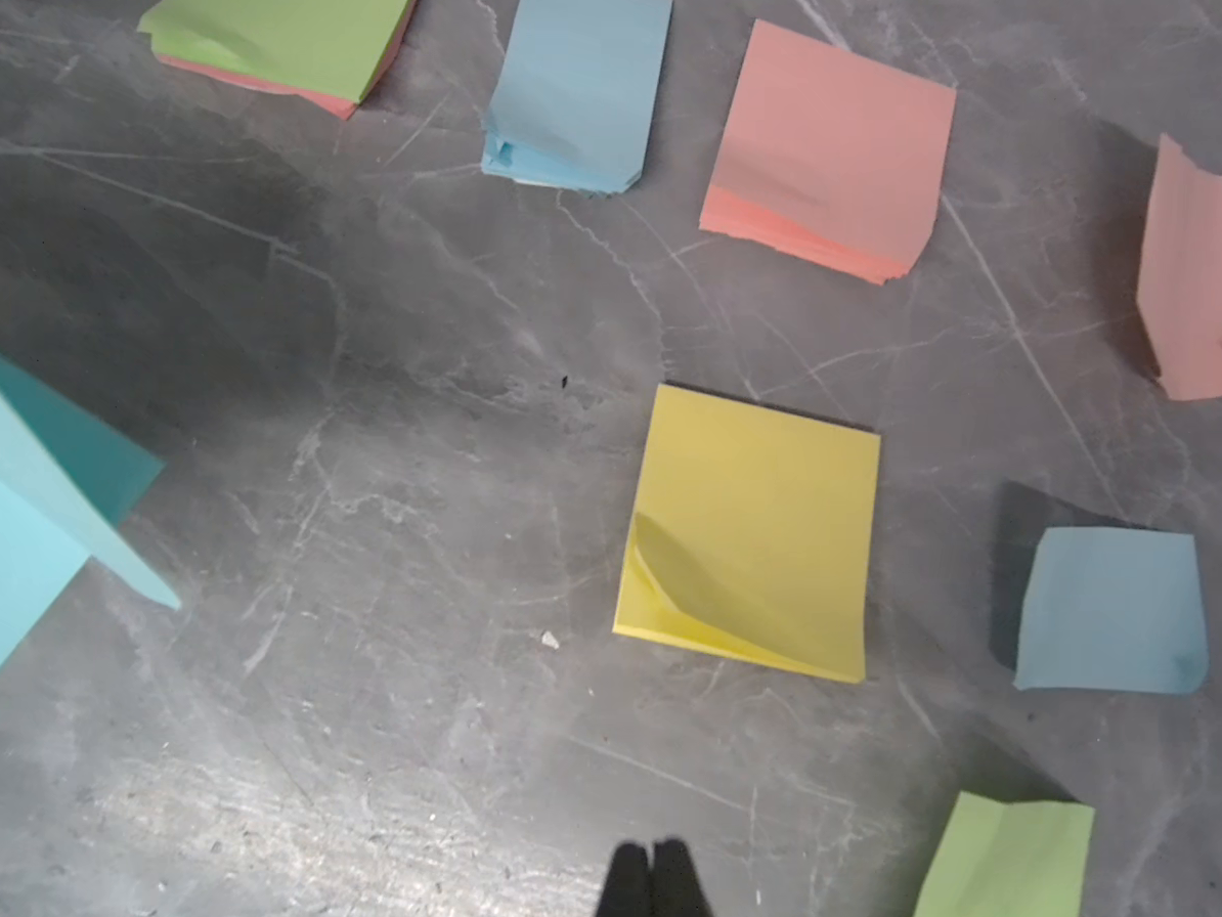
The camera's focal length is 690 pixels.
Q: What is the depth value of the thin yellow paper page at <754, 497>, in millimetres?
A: 221 mm.
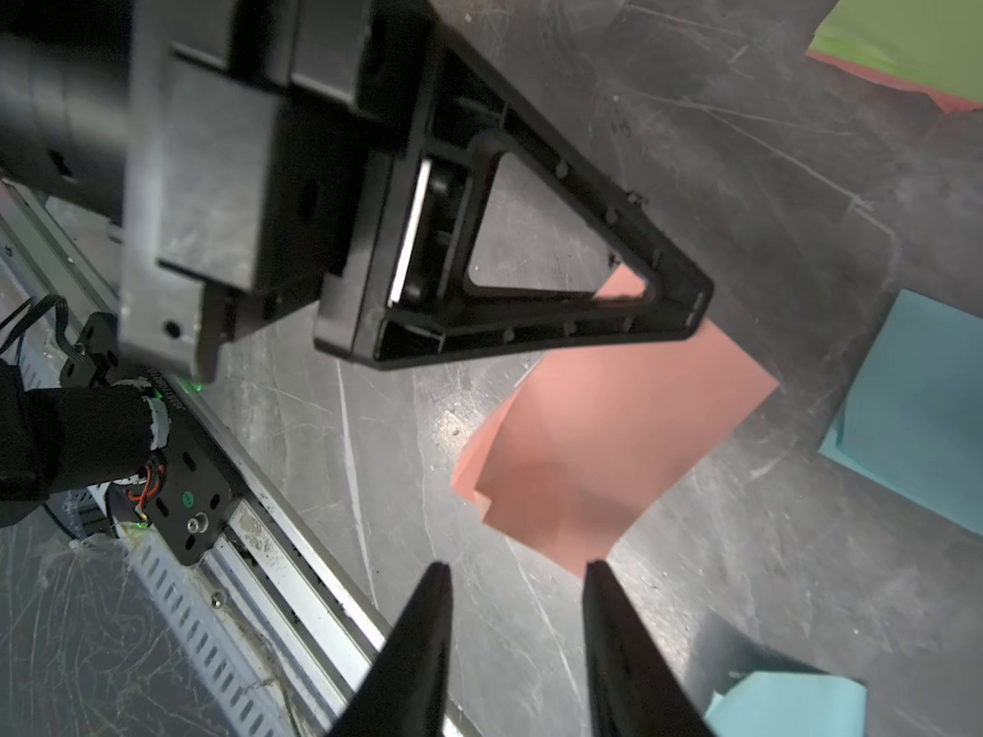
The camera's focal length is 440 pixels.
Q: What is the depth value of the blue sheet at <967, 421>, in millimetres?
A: 181 mm.
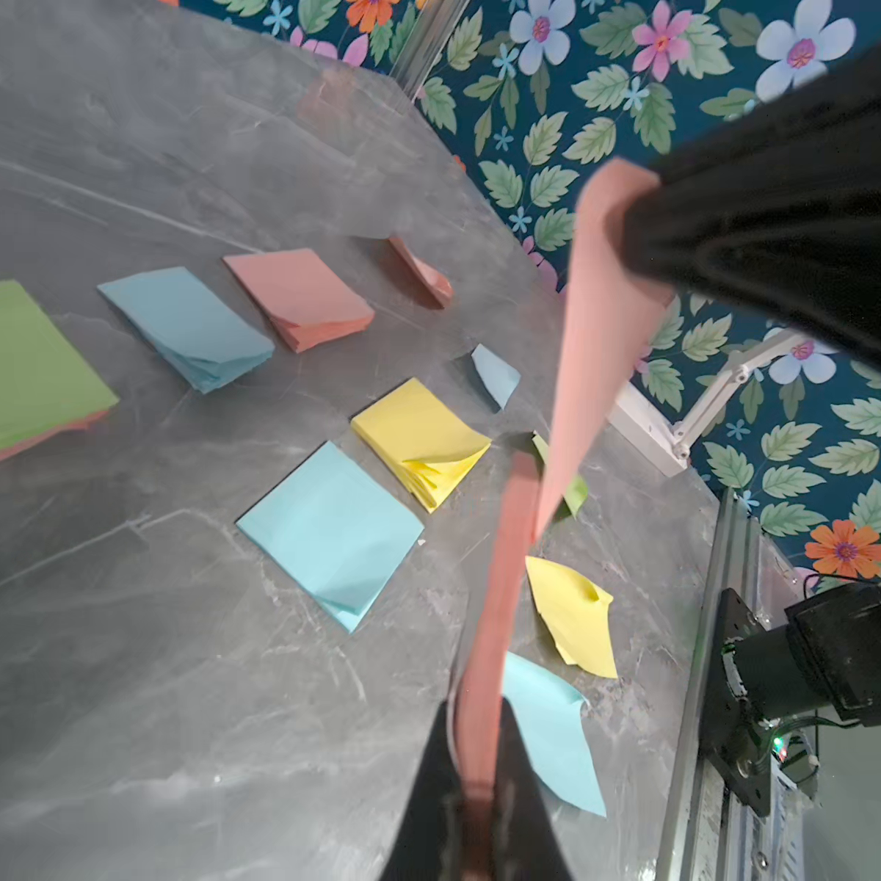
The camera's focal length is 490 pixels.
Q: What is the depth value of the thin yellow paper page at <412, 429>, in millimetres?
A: 346 mm.
